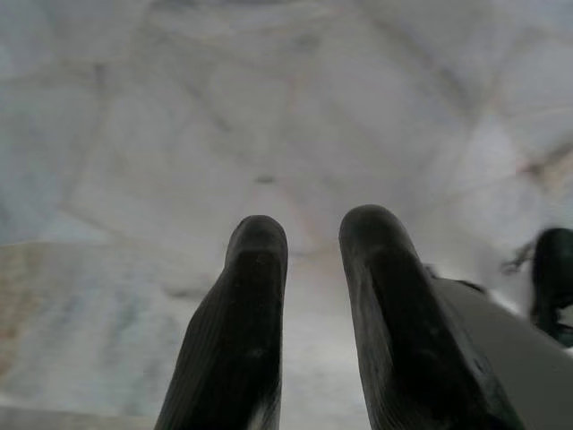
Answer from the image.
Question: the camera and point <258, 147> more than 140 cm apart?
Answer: no

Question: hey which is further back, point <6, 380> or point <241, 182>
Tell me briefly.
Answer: Of point <6, 380> and point <241, 182>, the one farther from the camera is point <6, 380>.

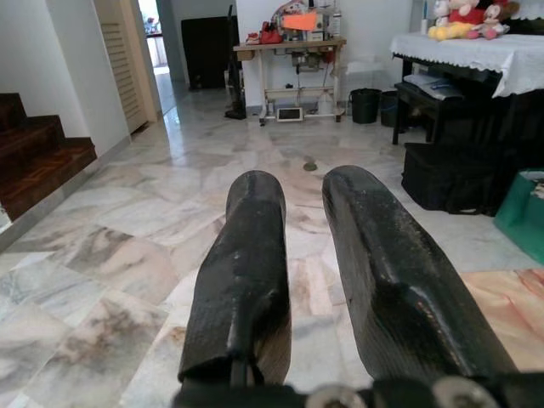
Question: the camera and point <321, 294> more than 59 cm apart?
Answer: yes

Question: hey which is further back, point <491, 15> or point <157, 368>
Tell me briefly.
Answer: Of point <491, 15> and point <157, 368>, the one farther from the camera is point <491, 15>.

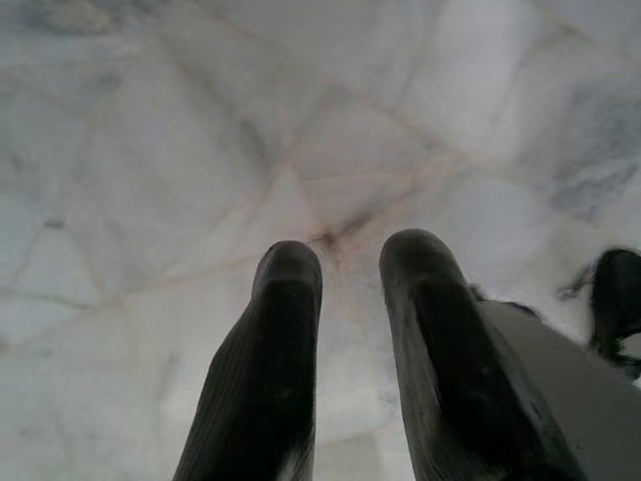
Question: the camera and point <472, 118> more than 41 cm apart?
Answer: yes

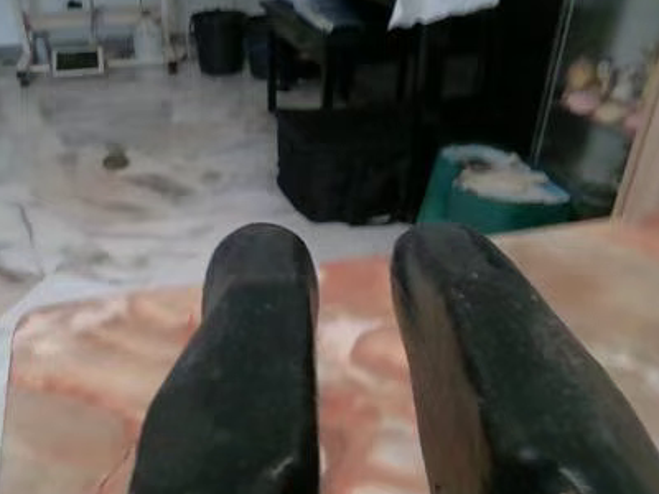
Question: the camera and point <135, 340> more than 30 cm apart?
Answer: yes

